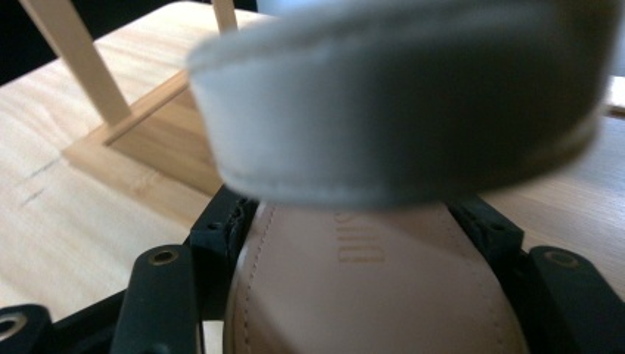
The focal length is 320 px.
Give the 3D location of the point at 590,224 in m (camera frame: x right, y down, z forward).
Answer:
(0.143, 0.024, 0.162)

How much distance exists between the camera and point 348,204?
8.6cm

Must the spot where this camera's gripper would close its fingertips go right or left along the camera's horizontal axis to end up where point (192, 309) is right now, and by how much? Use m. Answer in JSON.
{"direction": "left", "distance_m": 0.028}

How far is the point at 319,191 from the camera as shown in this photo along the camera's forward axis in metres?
0.087

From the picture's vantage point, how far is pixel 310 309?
0.210 feet

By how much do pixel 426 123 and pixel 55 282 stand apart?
19.4 cm

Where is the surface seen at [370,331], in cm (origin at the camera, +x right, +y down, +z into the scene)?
(1.1, 2.9, 6.0)

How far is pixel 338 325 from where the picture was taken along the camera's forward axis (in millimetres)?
61

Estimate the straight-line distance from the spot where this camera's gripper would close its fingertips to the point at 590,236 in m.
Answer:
0.140

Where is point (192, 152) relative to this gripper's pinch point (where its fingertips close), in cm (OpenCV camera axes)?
(-8.9, -2.5, 10.3)

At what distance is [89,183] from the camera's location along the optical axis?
20.8 cm

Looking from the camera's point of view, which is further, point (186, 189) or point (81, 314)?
point (186, 189)

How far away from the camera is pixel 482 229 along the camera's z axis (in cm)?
7.5

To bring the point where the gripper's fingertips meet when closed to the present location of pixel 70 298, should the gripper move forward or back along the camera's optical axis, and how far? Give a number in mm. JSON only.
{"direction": "forward", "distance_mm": 45}

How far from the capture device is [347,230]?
0.266 ft

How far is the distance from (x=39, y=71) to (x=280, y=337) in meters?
0.391

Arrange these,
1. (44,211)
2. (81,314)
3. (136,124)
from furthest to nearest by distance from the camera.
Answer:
(136,124) > (44,211) > (81,314)

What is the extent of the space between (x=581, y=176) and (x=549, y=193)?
0.088ft

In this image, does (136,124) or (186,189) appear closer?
(186,189)

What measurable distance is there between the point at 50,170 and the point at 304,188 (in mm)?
221

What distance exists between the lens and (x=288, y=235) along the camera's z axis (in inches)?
3.18

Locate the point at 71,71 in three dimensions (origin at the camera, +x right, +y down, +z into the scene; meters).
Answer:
(-0.152, -0.067, 0.201)

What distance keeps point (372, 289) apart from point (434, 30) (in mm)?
58

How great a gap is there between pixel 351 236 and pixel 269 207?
25 millimetres

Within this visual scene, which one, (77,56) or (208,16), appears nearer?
(77,56)

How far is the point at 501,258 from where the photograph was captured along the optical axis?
73 mm

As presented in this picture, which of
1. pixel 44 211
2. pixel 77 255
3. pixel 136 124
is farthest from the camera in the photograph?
pixel 136 124
